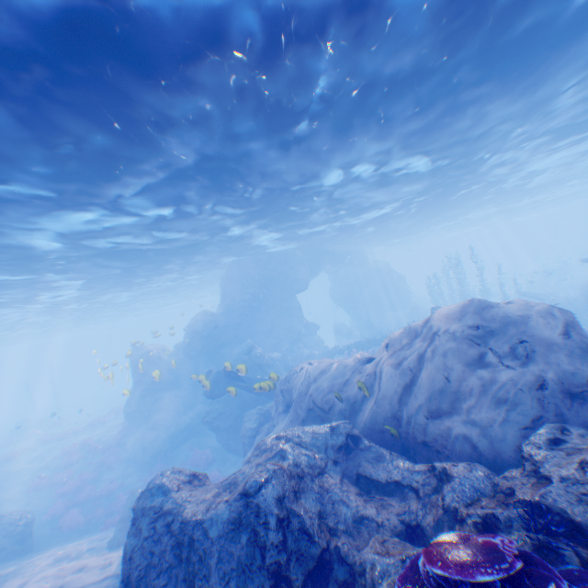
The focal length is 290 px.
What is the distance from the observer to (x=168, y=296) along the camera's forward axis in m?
41.7

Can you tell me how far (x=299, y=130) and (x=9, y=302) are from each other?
2683 cm

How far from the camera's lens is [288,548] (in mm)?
4738

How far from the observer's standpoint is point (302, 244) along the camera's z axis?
30188 millimetres

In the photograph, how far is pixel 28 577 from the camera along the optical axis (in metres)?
9.08

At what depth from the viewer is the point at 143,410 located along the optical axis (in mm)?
24391

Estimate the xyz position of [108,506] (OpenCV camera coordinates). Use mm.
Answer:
(-11039, 12683, 17531)

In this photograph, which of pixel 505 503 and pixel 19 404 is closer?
pixel 505 503

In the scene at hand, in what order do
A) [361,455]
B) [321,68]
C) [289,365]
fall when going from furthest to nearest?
[289,365]
[321,68]
[361,455]

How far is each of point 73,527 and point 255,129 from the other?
2207 centimetres

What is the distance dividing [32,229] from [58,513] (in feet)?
53.8

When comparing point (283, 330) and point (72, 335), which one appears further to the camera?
point (72, 335)

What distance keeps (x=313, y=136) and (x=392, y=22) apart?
4.32m

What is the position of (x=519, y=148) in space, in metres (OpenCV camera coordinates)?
(13.91, -8.98, 18.12)

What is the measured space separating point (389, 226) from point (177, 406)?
27.1 m

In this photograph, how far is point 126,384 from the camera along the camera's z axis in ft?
200

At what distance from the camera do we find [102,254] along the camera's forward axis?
1783cm

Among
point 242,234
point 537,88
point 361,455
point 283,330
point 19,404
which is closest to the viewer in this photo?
point 361,455

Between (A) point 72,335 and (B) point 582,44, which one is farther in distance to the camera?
(A) point 72,335

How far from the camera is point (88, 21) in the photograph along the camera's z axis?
5.38m

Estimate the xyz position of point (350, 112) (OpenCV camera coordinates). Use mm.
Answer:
(1944, -6244, 10117)

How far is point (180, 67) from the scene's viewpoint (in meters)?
6.77

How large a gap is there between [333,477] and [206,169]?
1095 centimetres
